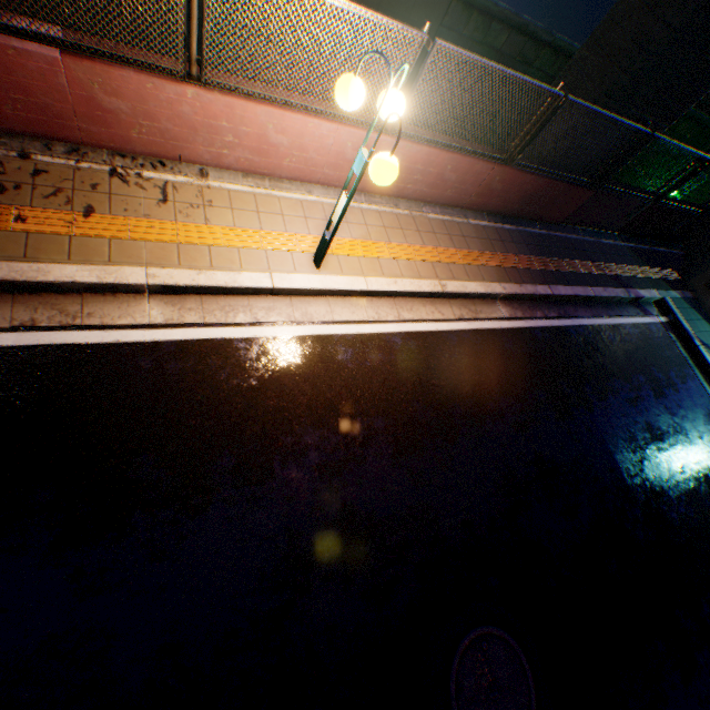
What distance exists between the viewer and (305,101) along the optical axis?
15.7ft

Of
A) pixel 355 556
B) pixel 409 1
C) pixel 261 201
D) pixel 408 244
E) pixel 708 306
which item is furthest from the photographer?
pixel 409 1

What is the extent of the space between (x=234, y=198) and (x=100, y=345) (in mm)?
2609

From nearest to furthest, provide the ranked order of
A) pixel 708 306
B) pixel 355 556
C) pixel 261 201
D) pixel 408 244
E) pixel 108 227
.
pixel 355 556
pixel 108 227
pixel 261 201
pixel 408 244
pixel 708 306

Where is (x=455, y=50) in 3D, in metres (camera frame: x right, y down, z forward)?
(1.21, -3.68, 4.29)

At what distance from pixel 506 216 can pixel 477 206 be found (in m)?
0.94

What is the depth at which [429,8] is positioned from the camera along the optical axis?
595 inches

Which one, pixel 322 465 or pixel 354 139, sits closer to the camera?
pixel 322 465

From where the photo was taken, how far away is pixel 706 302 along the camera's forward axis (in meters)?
9.48

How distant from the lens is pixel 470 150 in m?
5.72

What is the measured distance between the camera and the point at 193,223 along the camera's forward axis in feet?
14.6

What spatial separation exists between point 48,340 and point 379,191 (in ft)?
16.5

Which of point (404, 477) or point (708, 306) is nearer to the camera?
point (404, 477)

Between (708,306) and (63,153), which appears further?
(708,306)

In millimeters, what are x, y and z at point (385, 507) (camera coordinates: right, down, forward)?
(341, 1707, 3973)

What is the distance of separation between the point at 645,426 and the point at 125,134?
930 centimetres

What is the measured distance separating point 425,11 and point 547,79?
8.53m

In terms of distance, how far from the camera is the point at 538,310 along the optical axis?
688 centimetres

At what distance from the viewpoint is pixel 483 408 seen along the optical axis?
205 inches

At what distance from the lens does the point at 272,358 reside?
425 centimetres

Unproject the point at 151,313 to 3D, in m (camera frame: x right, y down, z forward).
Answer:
(-2.25, -0.46, 3.92)

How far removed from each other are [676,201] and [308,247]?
35.2 feet

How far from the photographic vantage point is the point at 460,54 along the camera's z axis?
4395 mm
